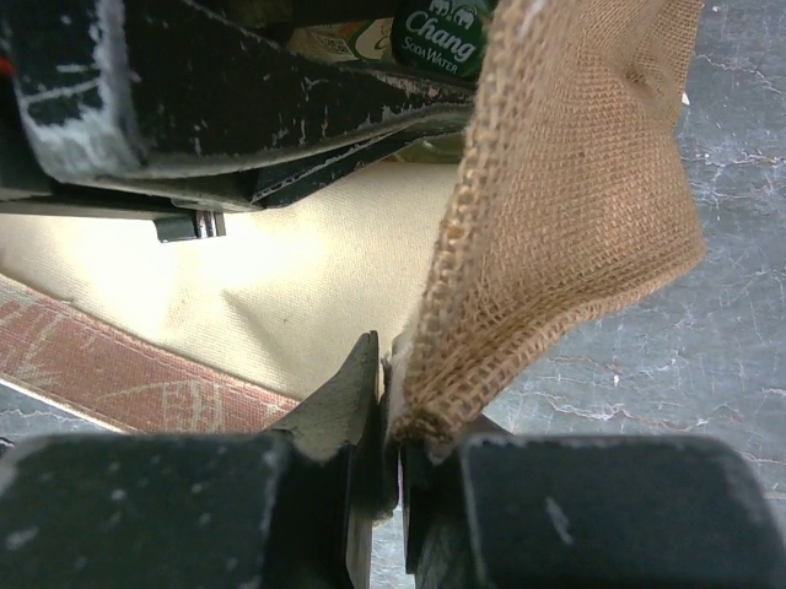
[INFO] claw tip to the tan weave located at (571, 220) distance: 2.7 inches
